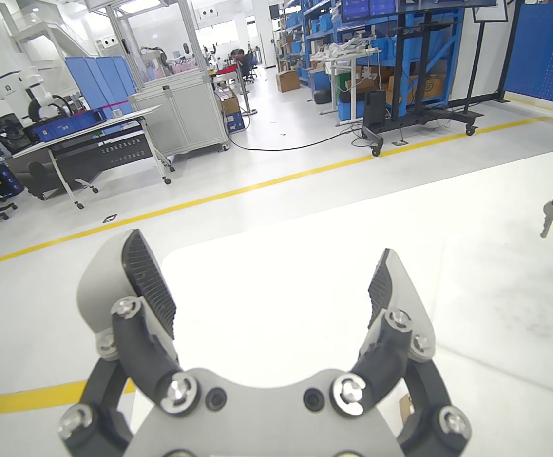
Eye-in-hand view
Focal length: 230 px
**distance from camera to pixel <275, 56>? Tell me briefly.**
Measured from the camera, pixel <275, 56> is 6.603 metres away.

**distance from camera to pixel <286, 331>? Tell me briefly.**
Measured from the camera, pixel <286, 331> is 0.317 metres away.

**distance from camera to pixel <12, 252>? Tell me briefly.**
Measured from the camera, pixel <12, 252> is 2.049 metres away.

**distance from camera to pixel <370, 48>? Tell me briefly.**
Measured from the camera, pixel <370, 48> is 2.623 metres away.

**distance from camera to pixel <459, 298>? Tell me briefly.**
Measured from the camera, pixel <459, 298> is 0.310 metres away.

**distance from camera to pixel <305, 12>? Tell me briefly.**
Measured from the camera, pixel <305, 12> is 4.446 metres away.

